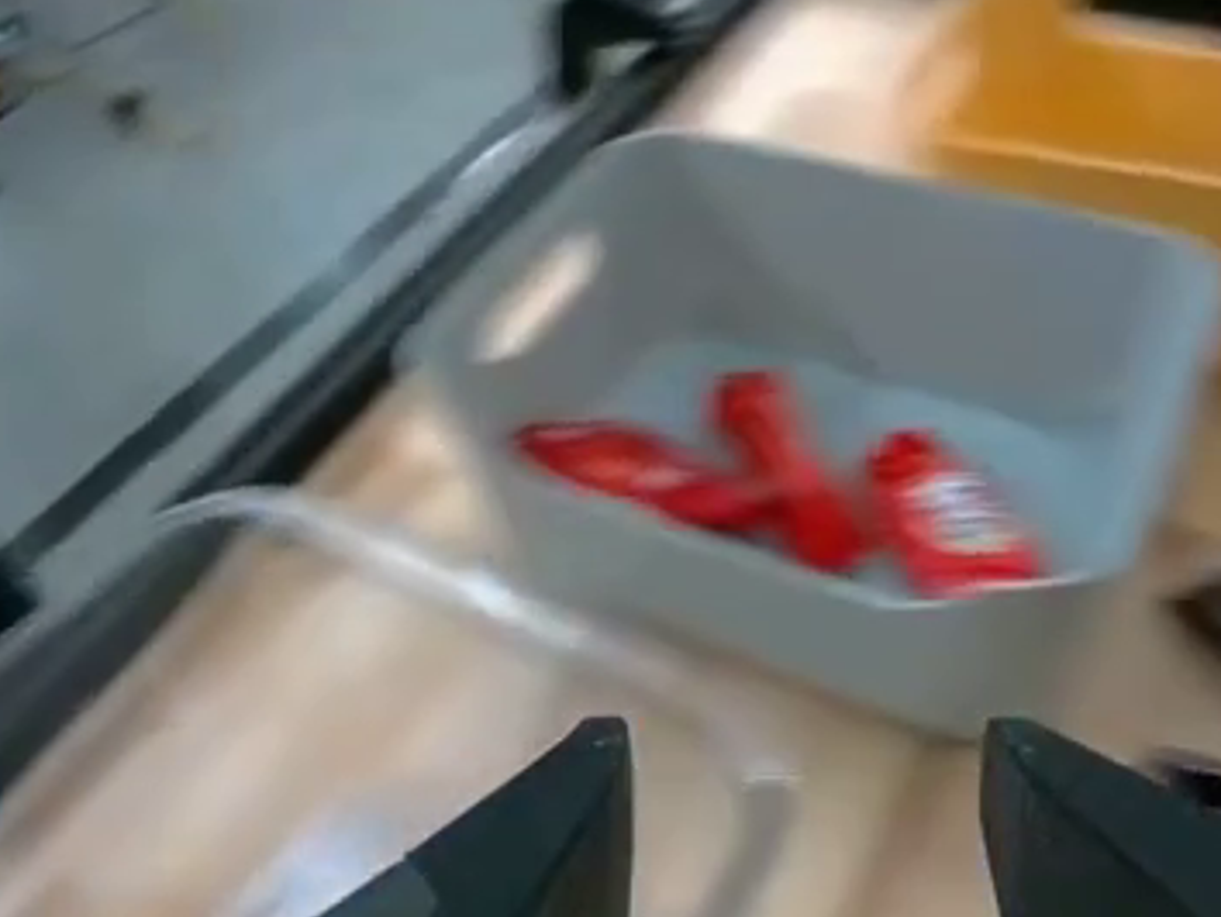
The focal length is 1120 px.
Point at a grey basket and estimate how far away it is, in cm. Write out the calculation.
Position in the image: (1012, 322)
Endpoints: (708, 644), (875, 172)
Span in pixels = sqrt((875 - 708)**2 + (644 - 172)**2) = 501 px
Physical span ~ 15.4 cm
Distance = focal length * physical span / span in pixels = 1120 * 15.4 / 501 = 34.4 cm
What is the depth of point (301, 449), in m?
0.388
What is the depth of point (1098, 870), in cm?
8.1
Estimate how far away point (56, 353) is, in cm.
187.7
